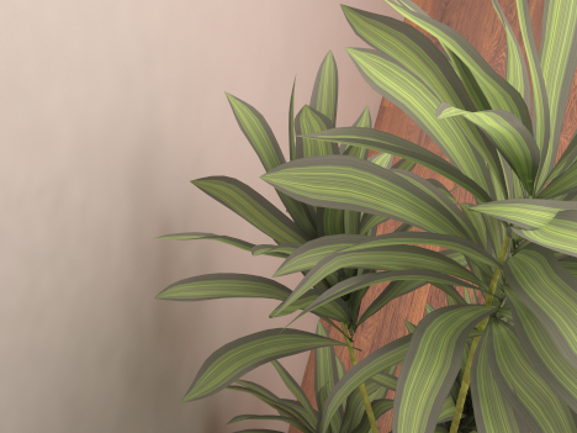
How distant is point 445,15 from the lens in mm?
3599

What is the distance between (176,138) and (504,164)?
30.0 inches

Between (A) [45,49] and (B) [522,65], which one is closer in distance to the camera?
(B) [522,65]

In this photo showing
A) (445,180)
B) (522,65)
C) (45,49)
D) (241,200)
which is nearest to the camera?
(522,65)

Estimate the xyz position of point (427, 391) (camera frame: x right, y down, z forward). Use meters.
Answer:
(0.16, 0.20, 1.26)

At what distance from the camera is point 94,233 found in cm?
174

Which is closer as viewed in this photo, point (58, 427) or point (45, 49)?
point (45, 49)

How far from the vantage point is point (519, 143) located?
1.13 meters

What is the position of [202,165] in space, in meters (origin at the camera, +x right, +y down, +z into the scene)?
(-0.16, -0.10, 2.13)

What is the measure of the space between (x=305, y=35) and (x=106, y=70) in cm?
100

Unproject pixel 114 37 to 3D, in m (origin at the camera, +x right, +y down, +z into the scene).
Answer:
(-0.27, -0.27, 1.72)

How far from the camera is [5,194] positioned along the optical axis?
4.88ft

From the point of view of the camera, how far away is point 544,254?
3.89 ft

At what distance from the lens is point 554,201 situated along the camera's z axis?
1.15 meters

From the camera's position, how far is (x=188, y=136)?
6.70 feet

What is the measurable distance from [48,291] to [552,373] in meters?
0.77

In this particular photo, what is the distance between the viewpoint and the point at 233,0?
2162 mm

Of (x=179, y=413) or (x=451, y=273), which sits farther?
(x=179, y=413)

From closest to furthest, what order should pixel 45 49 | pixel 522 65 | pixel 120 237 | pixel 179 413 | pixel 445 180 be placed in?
pixel 522 65 → pixel 45 49 → pixel 120 237 → pixel 179 413 → pixel 445 180

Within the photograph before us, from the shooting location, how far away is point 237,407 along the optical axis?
254 centimetres

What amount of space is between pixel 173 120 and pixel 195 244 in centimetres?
29

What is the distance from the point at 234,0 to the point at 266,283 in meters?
0.62

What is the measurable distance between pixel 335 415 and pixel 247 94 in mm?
710
